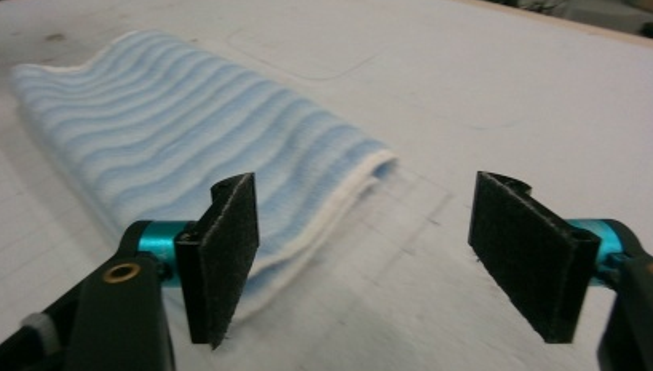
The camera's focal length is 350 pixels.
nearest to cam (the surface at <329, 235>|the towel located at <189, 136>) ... The surface at <329, 235>
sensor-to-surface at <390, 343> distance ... 14.0 cm
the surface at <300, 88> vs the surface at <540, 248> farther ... The surface at <300, 88>
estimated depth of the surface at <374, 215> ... 18.5 cm
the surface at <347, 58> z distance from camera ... 30.5 cm
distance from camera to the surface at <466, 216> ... 18.2 cm
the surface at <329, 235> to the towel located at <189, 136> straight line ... 11.6 cm
